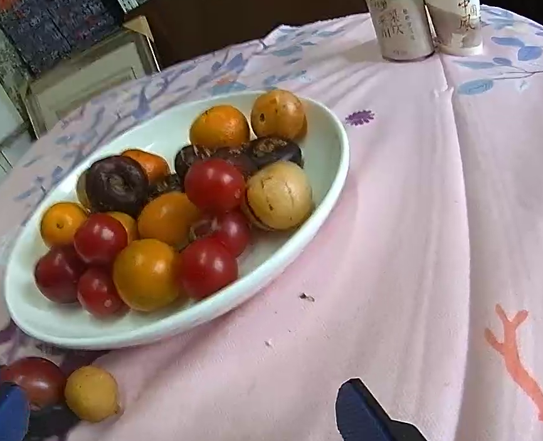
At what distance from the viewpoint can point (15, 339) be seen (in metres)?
0.226

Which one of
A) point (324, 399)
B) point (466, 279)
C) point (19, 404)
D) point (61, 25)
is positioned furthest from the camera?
point (61, 25)

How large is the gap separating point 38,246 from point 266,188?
0.664ft

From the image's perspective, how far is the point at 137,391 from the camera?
168 millimetres

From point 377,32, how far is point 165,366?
0.401 meters

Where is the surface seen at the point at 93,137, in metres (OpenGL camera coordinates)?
(-0.256, 0.130, -0.520)

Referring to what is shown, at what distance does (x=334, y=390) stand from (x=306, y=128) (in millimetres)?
189

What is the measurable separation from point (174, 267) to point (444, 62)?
0.347 meters

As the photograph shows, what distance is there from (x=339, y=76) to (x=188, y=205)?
261 mm

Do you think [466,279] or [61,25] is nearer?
[466,279]

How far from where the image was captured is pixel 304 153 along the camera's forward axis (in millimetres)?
267

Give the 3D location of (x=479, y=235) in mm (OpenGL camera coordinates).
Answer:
(107, -4, -178)

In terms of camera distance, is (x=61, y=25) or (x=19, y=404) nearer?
(x=19, y=404)

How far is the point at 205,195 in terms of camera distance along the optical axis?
189mm

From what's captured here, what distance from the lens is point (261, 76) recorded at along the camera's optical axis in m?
0.462

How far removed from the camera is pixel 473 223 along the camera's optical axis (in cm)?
18.5

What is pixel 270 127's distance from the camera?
0.892 ft

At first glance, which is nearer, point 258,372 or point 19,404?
point 19,404

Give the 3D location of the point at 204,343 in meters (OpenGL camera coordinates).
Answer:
(-0.032, -0.060, -0.181)

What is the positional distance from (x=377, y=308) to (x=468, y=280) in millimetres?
46

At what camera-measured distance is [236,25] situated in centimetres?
113.0

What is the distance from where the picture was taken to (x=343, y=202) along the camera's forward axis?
0.233 meters

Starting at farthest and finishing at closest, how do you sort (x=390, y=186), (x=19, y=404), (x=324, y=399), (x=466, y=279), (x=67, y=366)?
(x=390, y=186) > (x=67, y=366) > (x=466, y=279) > (x=324, y=399) > (x=19, y=404)
